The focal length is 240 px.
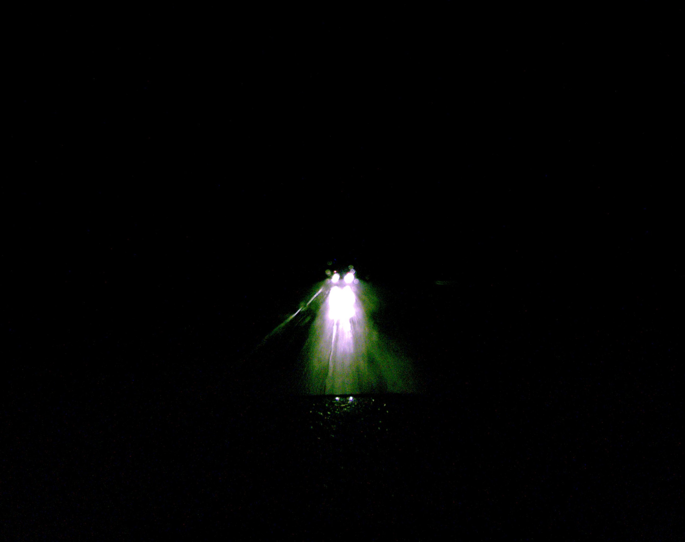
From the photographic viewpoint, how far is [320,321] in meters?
8.18

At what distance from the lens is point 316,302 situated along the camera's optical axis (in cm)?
1338

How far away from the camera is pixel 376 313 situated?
30.9ft

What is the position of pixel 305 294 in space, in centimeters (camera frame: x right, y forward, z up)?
(-270, 1709, -148)

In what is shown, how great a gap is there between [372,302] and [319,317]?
4512mm

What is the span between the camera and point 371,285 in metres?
25.8

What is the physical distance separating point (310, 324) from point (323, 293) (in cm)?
1096

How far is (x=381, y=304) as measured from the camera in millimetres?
11931

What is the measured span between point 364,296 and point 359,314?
6713 millimetres

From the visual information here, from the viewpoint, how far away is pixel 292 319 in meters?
8.58

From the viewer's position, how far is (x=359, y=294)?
56.7ft

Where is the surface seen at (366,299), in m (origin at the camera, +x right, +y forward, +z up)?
(1.34, 14.07, -1.50)

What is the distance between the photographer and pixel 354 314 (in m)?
9.30

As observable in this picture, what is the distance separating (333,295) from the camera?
17015 mm

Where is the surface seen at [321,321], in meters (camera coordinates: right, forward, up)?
(-0.75, 8.16, -1.64)
